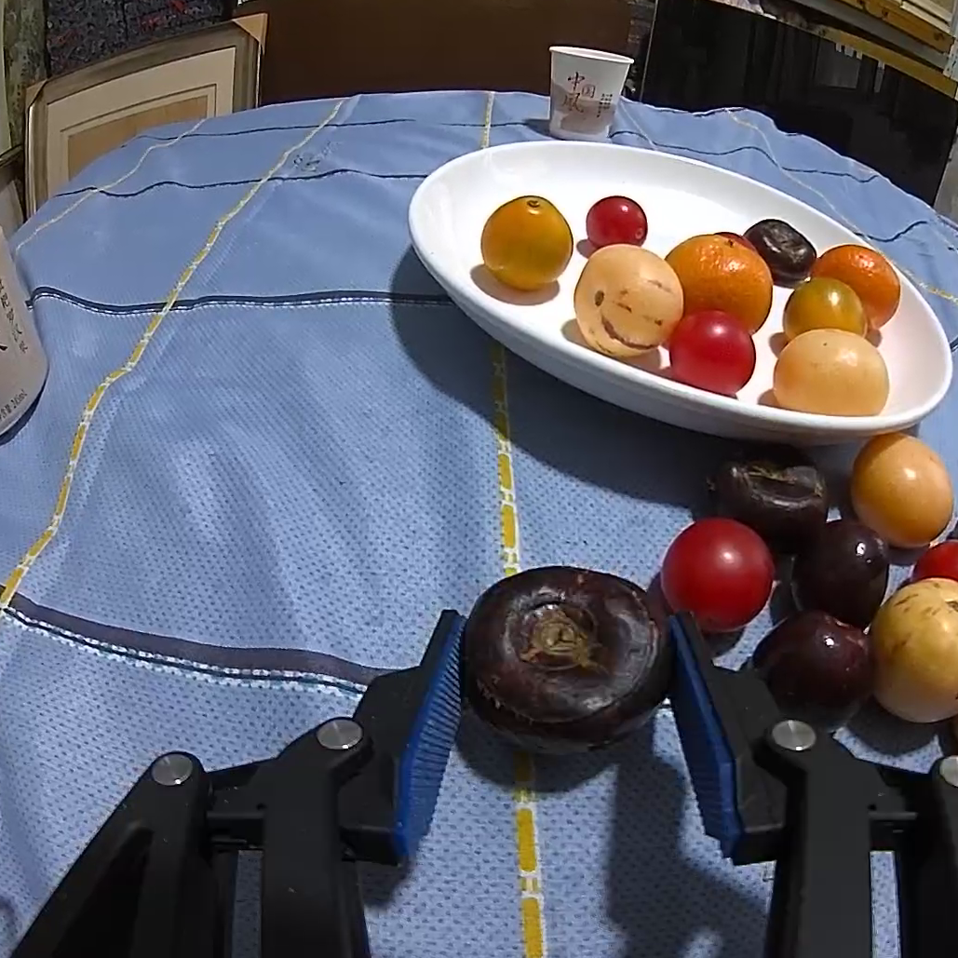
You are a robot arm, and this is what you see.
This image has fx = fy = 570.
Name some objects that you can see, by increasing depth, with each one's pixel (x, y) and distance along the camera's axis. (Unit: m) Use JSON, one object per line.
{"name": "red cherry tomato", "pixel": [720, 571], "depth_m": 0.134}
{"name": "pale yellow round fruit", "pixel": [830, 371], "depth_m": 0.172}
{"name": "red cherry tomato", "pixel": [710, 350], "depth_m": 0.179}
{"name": "pale yellow round fruit", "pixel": [628, 301], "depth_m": 0.179}
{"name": "small orange fruit", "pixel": [714, 272], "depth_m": 0.195}
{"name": "small orange fruit", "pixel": [527, 243], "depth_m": 0.203}
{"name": "small orange fruit", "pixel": [870, 274], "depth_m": 0.227}
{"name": "red cherry tomato", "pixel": [613, 219], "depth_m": 0.243}
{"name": "white oval plate", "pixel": [681, 198], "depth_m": 0.315}
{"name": "white paper cup", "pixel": [586, 85], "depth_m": 0.390}

